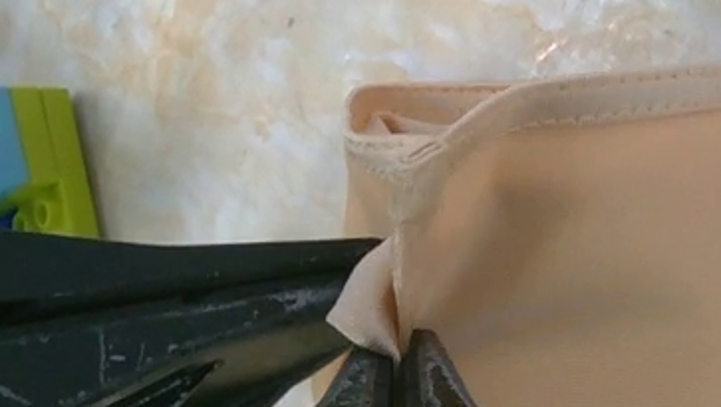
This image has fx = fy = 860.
### Do you think pixel x=308, y=18 or pixel x=22, y=312 is closer to the camera?
pixel x=22, y=312

### Pixel x=157, y=72 — depth in centimetres?
26.6

### How far back from the lens is pixel x=157, y=4 in centimetres?
26.5

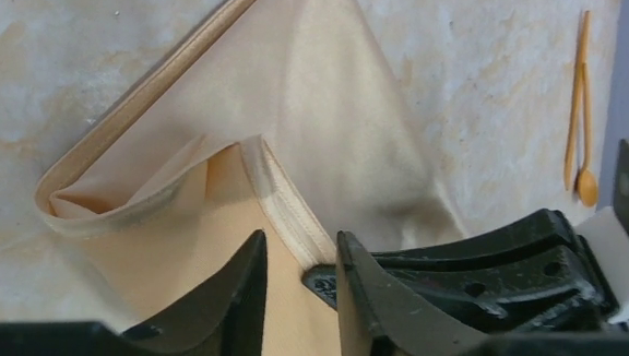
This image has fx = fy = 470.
### Do you think pixel x=370, y=221 or pixel x=261, y=188 is closer to the camera?
pixel x=261, y=188

### Pixel x=576, y=140 — depth in centimetres?
52.6

### How far back from the lens is pixel x=55, y=164 in centimetres?
15.7

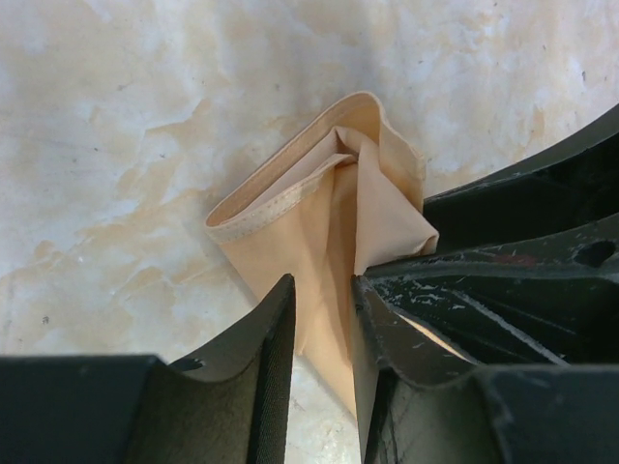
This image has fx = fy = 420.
### Do you think pixel x=439, y=201 or pixel x=459, y=136 is closer to the camera?
pixel x=439, y=201

### Pixel x=425, y=255 — depth in centimetres?
14.5

### How far back from the lens is pixel x=125, y=214 in centimetres?
16.2

